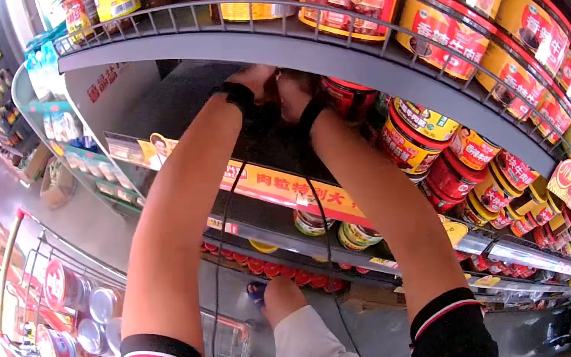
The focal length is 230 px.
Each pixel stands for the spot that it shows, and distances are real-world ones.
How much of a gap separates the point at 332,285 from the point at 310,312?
25.5 cm

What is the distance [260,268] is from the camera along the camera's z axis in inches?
36.38

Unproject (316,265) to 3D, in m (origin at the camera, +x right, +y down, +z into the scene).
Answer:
(0.118, 0.323, 0.830)

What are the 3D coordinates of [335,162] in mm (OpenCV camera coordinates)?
(71, -22, 323)

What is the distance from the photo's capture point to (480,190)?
312 mm

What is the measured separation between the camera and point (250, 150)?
0.34 m

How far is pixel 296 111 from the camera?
0.33 m

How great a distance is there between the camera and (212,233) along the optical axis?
0.86 m

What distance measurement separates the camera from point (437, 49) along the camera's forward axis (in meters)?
0.16

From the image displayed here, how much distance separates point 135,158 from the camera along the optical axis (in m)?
0.43

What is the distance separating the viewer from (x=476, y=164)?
270mm

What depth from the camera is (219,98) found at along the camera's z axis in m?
0.28

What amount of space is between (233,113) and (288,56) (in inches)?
4.97

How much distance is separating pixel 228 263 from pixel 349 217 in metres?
0.75

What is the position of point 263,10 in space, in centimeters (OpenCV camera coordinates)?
(-2.0, -16.5, 18.5)
